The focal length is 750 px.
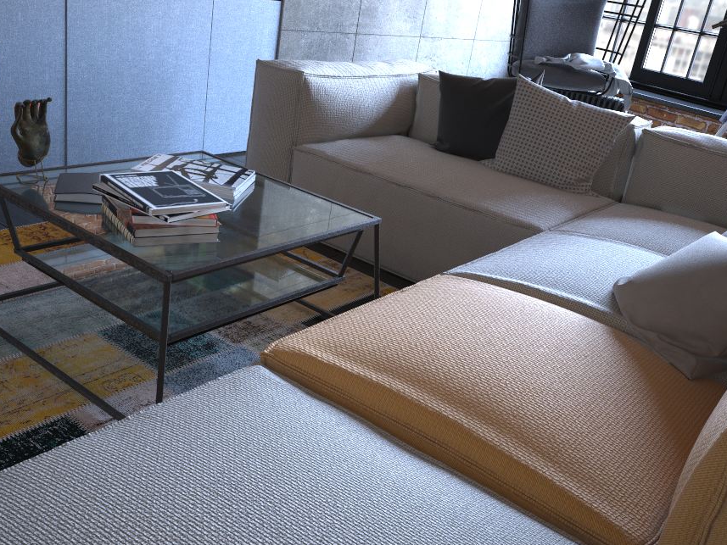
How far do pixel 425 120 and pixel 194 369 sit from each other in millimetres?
1873

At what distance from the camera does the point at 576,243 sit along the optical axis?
2239 millimetres

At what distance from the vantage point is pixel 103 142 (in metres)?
3.46

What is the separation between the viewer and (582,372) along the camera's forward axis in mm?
1439

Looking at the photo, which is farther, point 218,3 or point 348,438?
point 218,3

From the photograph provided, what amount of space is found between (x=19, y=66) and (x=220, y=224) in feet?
5.88

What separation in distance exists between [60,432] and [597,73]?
3707mm

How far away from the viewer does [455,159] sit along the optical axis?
3038mm

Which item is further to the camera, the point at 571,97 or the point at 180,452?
the point at 571,97

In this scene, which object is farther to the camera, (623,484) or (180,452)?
(623,484)

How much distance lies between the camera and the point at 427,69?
367 centimetres

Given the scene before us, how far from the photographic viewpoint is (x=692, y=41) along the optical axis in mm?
39370

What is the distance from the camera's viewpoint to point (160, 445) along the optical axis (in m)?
1.09

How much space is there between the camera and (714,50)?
532 centimetres

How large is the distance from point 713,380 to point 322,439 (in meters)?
0.91

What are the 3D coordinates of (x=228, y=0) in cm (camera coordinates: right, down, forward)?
(-67, -135, 376)

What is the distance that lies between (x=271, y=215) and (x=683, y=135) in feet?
5.72

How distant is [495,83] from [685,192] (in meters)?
0.86

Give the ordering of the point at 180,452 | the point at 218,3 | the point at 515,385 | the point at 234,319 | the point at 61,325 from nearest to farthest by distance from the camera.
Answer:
the point at 180,452 → the point at 515,385 → the point at 234,319 → the point at 61,325 → the point at 218,3

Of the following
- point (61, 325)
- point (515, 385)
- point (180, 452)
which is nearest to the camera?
point (180, 452)

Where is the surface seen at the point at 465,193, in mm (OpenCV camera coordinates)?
(362, -280, 2684)

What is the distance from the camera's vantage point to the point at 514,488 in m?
1.18

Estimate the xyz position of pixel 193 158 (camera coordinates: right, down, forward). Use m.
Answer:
(-0.55, -0.37, 2.44)
